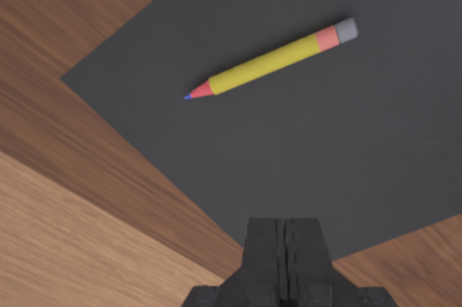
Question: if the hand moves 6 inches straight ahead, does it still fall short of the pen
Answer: no

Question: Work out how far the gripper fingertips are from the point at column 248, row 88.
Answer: 5.1 inches

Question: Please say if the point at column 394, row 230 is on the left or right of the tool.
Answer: right

